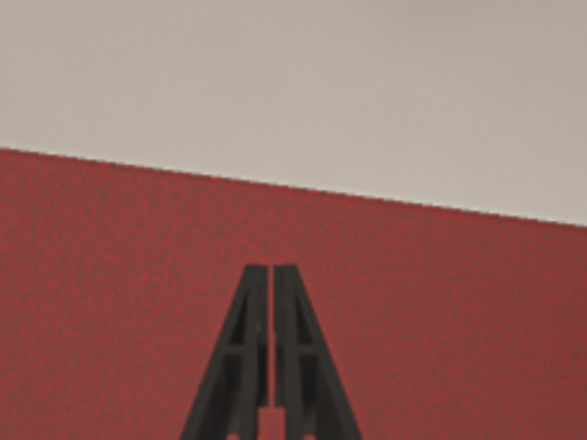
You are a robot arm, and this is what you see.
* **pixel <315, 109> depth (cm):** 44.6
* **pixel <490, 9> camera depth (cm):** 40.9
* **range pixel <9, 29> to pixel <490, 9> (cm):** 36.7
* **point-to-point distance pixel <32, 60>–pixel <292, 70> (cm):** 20.7
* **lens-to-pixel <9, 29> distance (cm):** 40.7
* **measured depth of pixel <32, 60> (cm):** 42.0
